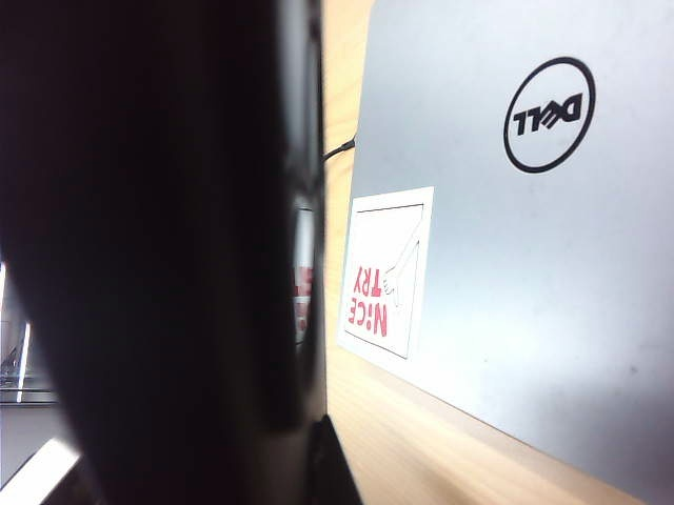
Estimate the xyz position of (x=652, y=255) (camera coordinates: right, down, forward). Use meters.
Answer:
(0.083, 0.001, 0.130)

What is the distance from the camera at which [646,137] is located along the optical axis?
0.135 metres

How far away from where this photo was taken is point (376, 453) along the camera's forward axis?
0.952 ft

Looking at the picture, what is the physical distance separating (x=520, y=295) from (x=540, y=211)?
3.0cm

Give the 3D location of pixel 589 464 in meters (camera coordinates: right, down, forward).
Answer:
(0.072, 0.063, 0.141)

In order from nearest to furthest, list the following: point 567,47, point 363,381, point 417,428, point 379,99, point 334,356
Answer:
point 567,47 → point 417,428 → point 379,99 → point 363,381 → point 334,356

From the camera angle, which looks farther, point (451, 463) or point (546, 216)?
point (451, 463)

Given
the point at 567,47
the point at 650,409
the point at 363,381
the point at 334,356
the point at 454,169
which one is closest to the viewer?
the point at 650,409

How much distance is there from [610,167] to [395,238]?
0.406ft

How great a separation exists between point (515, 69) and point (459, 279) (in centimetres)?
8.6

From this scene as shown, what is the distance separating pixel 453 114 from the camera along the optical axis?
0.719ft

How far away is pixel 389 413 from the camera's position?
282mm

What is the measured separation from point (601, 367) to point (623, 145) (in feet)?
0.214

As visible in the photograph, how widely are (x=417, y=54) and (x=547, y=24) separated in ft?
0.301

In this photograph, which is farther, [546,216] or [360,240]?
[360,240]

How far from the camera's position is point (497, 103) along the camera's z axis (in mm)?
193

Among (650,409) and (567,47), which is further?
(567,47)

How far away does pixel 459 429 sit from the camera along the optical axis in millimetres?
223

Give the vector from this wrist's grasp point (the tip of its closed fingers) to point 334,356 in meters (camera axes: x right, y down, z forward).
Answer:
(0.002, 0.043, 0.268)

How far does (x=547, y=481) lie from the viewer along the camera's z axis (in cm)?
17.6

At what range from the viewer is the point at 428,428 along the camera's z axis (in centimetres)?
24.6

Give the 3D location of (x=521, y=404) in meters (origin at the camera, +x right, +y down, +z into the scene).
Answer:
(0.062, 0.053, 0.166)

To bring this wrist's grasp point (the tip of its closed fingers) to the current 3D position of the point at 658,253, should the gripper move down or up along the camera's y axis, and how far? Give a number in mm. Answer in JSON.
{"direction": "up", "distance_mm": 37}

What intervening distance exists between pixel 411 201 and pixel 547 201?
87 millimetres

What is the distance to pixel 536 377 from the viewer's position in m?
0.162

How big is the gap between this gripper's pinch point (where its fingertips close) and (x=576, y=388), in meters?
0.096

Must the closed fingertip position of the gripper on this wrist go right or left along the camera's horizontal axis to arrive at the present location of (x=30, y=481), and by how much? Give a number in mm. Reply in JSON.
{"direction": "left", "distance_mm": 105}
